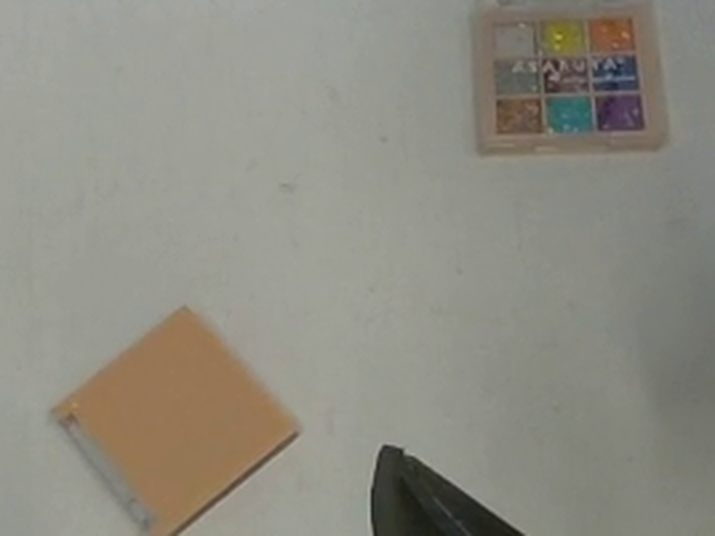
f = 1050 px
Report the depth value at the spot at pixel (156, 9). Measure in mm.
It's about 482 millimeters away.
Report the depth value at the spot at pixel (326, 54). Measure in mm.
It's about 467 millimeters away.
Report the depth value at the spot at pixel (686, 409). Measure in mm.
It's about 392 millimeters away.
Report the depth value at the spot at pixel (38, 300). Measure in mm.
It's about 416 millimeters away.
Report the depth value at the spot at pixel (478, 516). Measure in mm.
It's about 119 millimeters away.
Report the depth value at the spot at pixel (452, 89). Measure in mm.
It's about 457 millimeters away.
